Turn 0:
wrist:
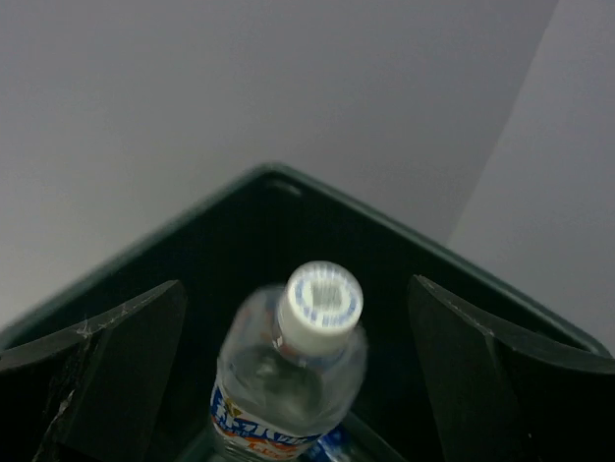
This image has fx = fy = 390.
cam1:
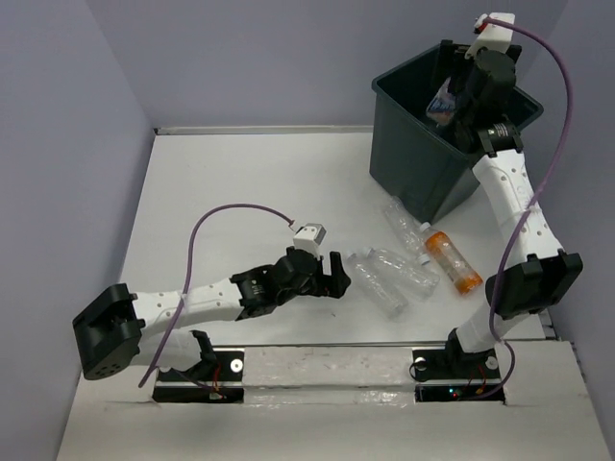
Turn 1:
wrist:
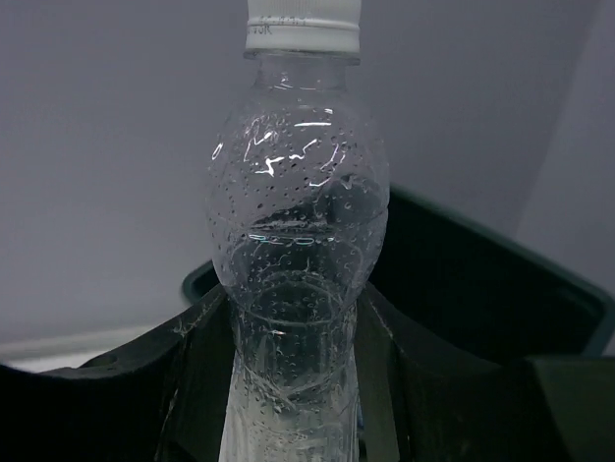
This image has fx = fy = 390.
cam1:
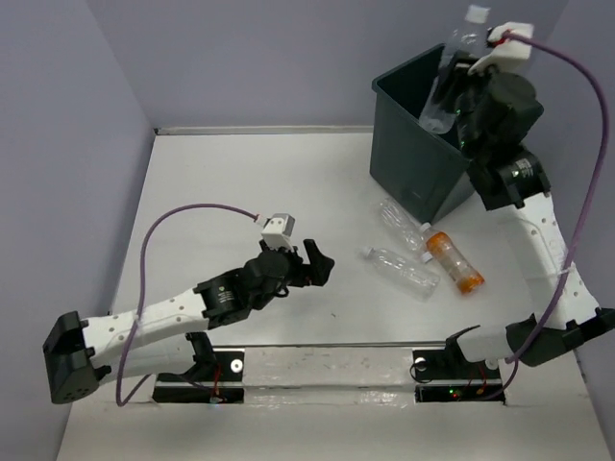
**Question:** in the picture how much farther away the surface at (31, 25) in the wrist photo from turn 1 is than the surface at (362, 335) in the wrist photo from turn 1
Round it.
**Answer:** 12 inches

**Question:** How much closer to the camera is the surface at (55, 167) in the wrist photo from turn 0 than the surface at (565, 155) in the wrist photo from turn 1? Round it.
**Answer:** 7 inches

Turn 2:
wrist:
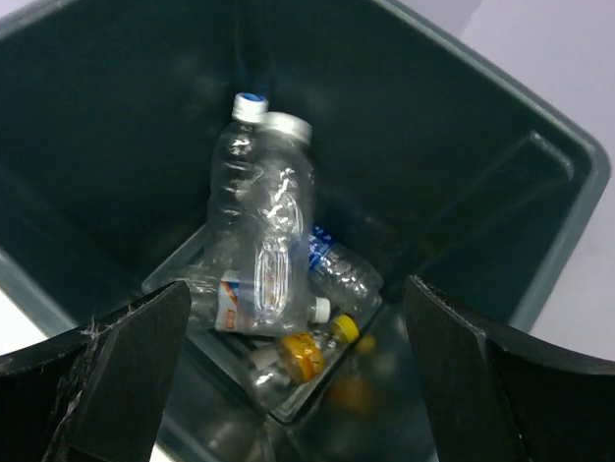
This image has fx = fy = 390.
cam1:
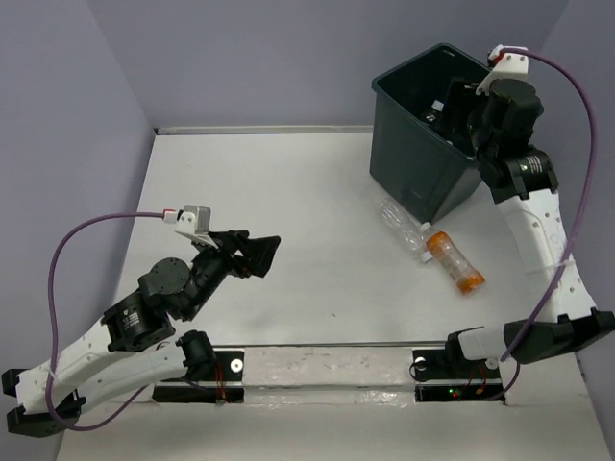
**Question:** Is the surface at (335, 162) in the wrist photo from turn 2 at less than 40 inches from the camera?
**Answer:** yes

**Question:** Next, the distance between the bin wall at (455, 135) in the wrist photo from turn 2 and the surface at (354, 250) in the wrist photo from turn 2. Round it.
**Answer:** 9 inches

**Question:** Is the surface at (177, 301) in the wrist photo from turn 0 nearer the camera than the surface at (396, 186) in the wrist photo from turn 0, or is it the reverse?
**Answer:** the surface at (177, 301) in the wrist photo from turn 0

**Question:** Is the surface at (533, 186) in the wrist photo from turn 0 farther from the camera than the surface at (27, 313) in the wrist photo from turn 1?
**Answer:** no

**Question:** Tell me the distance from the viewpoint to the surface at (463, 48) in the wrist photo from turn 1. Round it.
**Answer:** 18 inches

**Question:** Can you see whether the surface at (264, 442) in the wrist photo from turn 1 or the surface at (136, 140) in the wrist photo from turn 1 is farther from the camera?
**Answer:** the surface at (136, 140) in the wrist photo from turn 1

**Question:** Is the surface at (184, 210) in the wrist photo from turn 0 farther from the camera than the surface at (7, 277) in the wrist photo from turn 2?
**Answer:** yes

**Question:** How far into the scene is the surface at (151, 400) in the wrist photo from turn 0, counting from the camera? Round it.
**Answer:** 5 inches

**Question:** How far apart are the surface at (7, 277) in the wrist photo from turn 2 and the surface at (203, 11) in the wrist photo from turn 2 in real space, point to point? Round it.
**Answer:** 10 inches

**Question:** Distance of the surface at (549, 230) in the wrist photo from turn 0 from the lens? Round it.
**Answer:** 17 inches

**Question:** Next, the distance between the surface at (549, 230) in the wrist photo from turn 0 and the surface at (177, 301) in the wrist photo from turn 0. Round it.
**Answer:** 18 inches

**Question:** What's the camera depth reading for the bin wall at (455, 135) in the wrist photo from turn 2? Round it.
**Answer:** 12 inches

